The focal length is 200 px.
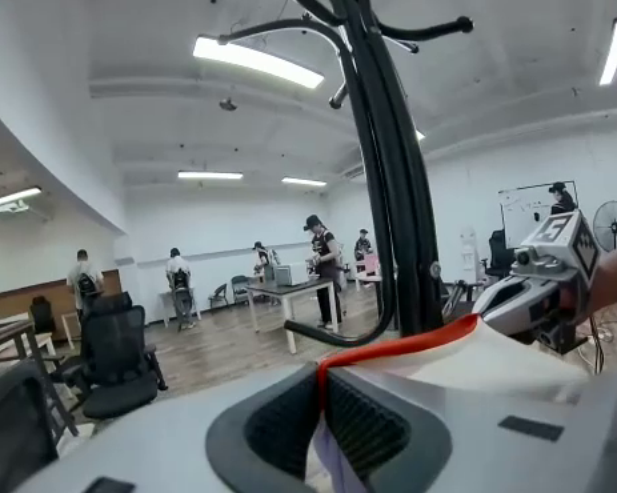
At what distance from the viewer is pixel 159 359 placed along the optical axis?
205.9 centimetres

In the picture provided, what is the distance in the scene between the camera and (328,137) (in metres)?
3.858

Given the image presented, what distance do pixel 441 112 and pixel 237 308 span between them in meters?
6.088

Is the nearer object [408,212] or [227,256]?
[408,212]

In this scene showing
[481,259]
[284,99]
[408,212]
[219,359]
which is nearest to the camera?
[408,212]

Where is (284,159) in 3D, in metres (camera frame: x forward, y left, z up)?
(4.460, 0.553, 2.014)

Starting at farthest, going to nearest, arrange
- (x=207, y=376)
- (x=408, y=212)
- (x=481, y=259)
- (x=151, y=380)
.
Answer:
(x=481, y=259), (x=207, y=376), (x=151, y=380), (x=408, y=212)

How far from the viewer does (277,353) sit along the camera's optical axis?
2.098 m

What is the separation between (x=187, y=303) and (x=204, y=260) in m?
1.143

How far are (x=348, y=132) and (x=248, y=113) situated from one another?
1800 mm

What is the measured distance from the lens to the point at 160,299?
3703mm

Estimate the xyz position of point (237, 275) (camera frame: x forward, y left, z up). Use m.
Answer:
(4.815, 1.766, -0.695)

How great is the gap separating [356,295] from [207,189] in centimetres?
428.4

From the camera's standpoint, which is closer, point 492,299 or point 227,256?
point 492,299

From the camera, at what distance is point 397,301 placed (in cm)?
15.6

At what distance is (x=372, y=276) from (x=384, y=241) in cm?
234.1

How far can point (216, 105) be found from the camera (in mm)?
2507

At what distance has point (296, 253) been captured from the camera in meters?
5.748

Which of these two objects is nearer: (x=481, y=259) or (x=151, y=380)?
(x=151, y=380)

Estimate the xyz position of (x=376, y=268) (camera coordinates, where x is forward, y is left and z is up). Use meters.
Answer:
(2.348, -0.829, -0.261)

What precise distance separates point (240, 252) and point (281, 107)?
3.382m

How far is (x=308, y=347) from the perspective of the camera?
7.178 ft

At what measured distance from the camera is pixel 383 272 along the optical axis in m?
0.162
